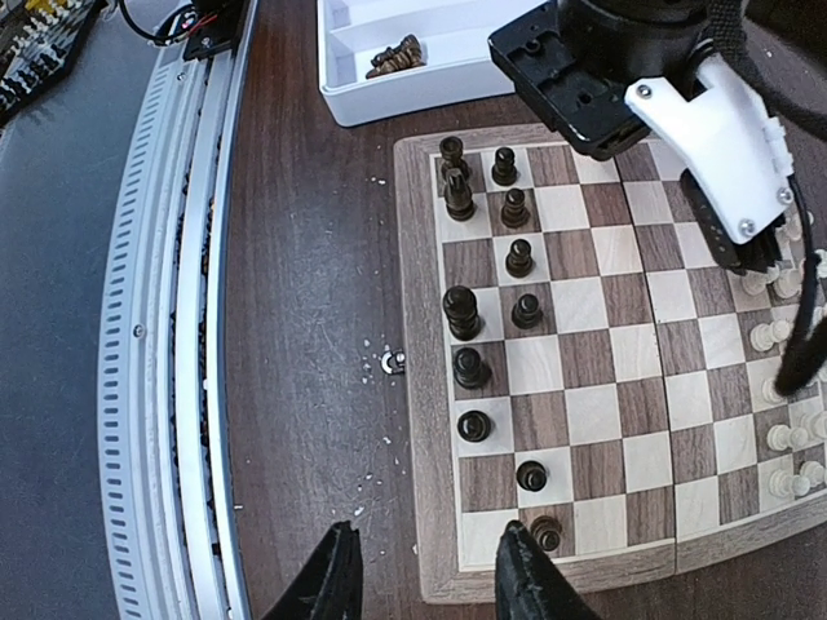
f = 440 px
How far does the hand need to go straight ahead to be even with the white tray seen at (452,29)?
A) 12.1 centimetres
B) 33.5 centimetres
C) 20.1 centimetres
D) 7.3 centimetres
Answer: B
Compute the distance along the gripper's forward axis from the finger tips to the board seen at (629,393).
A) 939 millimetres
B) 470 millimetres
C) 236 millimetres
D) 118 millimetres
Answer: D
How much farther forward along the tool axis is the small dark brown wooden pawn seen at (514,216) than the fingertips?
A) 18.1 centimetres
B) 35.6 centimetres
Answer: A
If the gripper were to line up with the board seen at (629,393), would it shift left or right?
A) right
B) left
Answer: A
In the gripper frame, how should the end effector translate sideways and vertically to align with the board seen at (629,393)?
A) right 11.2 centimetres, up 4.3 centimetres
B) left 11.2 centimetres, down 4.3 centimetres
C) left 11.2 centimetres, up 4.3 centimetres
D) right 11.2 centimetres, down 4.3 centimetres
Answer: D
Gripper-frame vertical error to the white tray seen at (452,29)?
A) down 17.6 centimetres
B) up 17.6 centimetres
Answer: B
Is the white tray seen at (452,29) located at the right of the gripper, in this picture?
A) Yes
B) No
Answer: A
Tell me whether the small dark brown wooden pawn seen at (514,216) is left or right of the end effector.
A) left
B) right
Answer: B
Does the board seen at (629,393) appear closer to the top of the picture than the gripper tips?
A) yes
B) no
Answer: A
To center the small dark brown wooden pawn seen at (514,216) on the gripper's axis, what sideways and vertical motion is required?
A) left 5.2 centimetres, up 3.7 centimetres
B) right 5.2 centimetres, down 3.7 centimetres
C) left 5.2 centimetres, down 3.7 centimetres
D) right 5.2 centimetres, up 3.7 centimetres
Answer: D
